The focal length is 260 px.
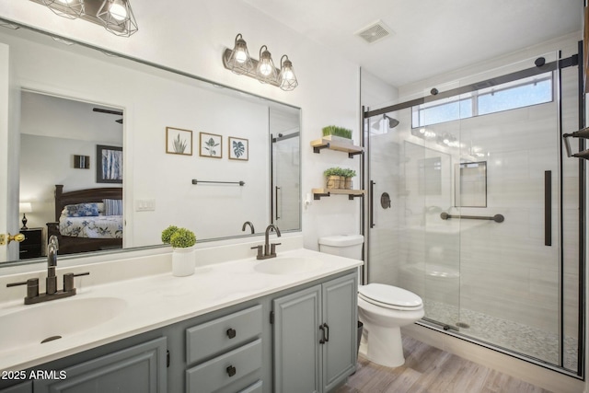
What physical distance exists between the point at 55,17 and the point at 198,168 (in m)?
0.92

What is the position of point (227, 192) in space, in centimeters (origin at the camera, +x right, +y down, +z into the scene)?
(-45, -3, 176)

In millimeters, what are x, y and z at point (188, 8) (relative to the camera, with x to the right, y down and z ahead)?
(-645, -1139, 1570)

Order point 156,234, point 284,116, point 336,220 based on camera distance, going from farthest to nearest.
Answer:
point 336,220 → point 284,116 → point 156,234

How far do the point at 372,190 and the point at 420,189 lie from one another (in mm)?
532

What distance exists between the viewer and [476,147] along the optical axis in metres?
2.72

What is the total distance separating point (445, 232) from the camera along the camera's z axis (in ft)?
8.66

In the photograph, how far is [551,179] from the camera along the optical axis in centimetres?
221

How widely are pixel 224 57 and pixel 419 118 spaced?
2105 millimetres

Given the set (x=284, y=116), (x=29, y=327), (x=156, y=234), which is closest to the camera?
(x=29, y=327)

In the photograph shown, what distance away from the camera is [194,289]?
1203mm

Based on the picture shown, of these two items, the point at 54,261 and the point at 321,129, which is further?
the point at 321,129

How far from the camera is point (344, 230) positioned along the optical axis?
2561 mm

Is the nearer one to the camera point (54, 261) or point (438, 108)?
point (54, 261)

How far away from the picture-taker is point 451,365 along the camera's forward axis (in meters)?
2.04

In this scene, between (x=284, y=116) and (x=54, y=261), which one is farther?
(x=284, y=116)

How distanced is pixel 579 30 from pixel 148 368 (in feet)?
12.2

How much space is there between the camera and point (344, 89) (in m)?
2.62

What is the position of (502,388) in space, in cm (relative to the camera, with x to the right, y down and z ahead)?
(143, 132, 178)

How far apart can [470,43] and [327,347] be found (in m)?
2.82

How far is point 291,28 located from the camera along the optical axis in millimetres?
2129

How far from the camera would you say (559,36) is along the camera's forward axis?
225 centimetres

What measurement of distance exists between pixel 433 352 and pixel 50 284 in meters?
2.68
